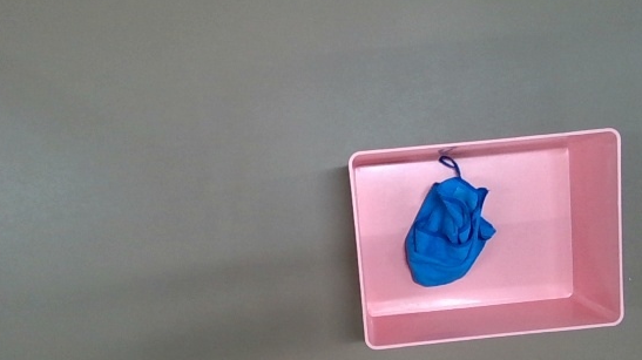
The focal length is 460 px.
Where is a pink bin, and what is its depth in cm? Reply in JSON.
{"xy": [547, 276], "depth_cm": 65.0}
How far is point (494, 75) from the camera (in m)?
0.615
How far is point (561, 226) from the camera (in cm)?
64.1
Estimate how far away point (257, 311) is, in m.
0.656
